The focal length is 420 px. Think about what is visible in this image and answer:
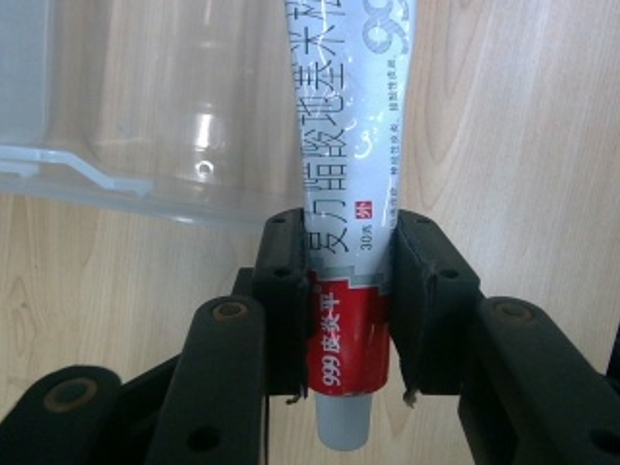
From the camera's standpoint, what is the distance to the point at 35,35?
272mm

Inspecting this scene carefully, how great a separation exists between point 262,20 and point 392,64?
0.20 metres

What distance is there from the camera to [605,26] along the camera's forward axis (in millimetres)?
233

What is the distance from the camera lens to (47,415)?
0.176ft

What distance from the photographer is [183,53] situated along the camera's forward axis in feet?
0.87

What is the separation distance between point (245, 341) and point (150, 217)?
242 mm

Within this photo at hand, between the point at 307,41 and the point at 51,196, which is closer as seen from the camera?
the point at 307,41

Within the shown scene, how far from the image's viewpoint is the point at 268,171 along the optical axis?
0.886 ft

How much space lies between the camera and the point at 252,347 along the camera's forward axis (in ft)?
0.21

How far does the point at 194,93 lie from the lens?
26.7cm

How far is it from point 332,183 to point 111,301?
10.38 inches

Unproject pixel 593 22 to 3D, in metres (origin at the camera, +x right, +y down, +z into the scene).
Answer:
(0.158, -0.117, 0.234)

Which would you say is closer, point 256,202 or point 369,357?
point 369,357

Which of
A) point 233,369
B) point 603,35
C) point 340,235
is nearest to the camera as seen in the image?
point 233,369

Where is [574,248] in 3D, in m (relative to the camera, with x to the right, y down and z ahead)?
(0.160, 0.010, 0.254)

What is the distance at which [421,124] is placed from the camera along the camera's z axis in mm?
254

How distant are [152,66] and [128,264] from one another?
0.437 feet

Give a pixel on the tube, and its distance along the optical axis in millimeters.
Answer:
(345, 146), 85 millimeters
